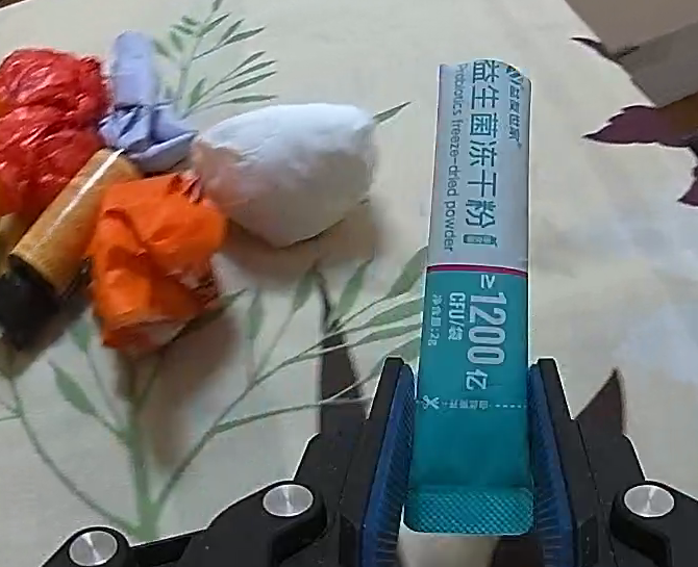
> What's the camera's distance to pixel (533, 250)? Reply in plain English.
It's about 0.192 metres away.
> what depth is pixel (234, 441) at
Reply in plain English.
That's 0.159 metres.
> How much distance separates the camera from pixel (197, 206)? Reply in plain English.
0.166 metres from the camera.
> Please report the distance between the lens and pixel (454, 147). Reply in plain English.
0.120 metres or so.
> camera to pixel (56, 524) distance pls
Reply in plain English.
It's 0.146 metres away.
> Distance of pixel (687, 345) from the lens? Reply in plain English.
Estimated at 0.167 metres.
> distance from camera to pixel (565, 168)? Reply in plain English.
Close to 0.215 metres.
